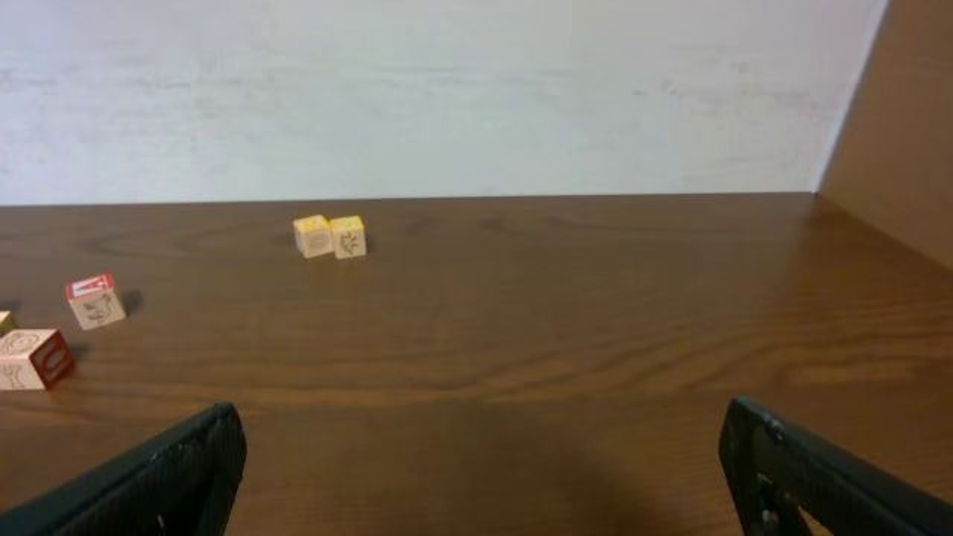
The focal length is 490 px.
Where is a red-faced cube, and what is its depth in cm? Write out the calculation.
Position in the image: (34, 350)
Endpoints: (37, 329), (37, 389)
Span in pixels = 389 - 329 = 60 px
Real span ≈ 3.9 cm
Distance from the camera = focal length · real span / span in pixels = 490 · 3.9 / 60 = 31.9 cm
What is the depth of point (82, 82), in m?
0.504
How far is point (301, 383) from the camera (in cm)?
33.3
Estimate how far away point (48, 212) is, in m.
0.551
